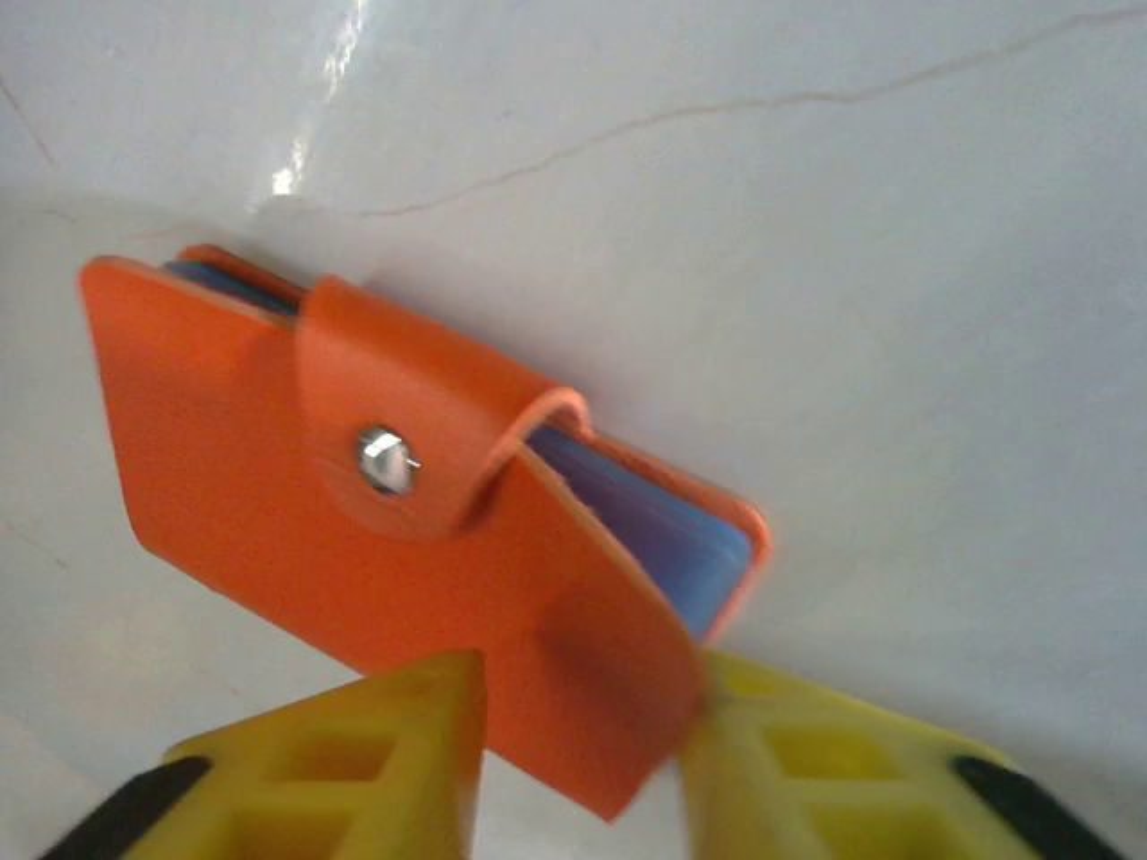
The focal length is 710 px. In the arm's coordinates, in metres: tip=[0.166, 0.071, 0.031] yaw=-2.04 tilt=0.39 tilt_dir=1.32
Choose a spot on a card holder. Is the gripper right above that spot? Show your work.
Card holder: at (540, 545)
Going straight down, the gripper lands at: (580, 680)
Gap right in the picture ≈ -0.005 m
Gap up in the picture ≈ 0.021 m
Picture right, in the arm's axes = (cos(yaw), sin(yaw)) = (cos(-2.04), sin(-2.04)) = (-0.452, -0.892)
Picture up, in the arm's axes = (-sin(yaw), cos(yaw)) = (0.892, -0.452)
Move = gap right × picture right + gap up × picture up = -0.005 × (-0.452, -0.892) + 0.021 × (0.892, -0.452) = (0.021, -0.005) m
New position = tip + move = (0.166, 0.071) + (0.021, -0.005) = (0.187, 0.066) m
Length of the move = √(0.021² + (-0.005)²) = 0.022 m
Lined up (within 0.02 m)? 0.022 ≥ 0.02, so no
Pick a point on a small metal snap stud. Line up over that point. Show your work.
Small metal snap stud: at (388, 464)
Going straight down, the gripper lands at: (580, 680)
Gap right in the picture ≈ -0.024 m
Gap up in the picture ≈ 0.029 m
Picture right, in the arm's axes = (cos(yaw), sin(yaw)) = (cos(-2.04), sin(-2.04)) = (-0.452, -0.892)
Picture up, in the arm's axes = (-sin(yaw), cos(yaw)) = (0.892, -0.452)
Move = gap right × picture right + gap up × picture up = -0.024 × (-0.452, -0.892) + 0.029 × (0.892, -0.452) = (0.037, 0.008) m
New position = tip + move = (0.166, 0.071) + (0.037, 0.008) = (0.203, 0.079) m
Length of the move = √(0.037² + 0.008²) = 0.038 m
Lined up before moving (within 0.02 m)? 0.038 ≥ 0.02, so no
